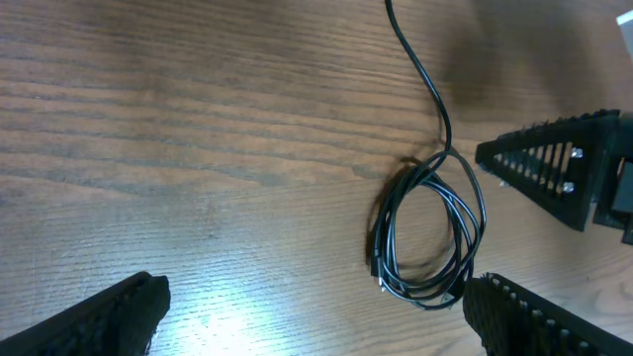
Which one is farther, camera-wise: the surface at (417, 164) or the surface at (96, 65)?
=> the surface at (417, 164)
Report the point-to-point distance between the surface at (122, 243) and the surface at (363, 28).
=> 246 mm
How far is the surface at (346, 74) away from the surface at (19, 156)?
=> 226 mm
What distance is the surface at (11, 258) from the camera at?
=> 188 mm
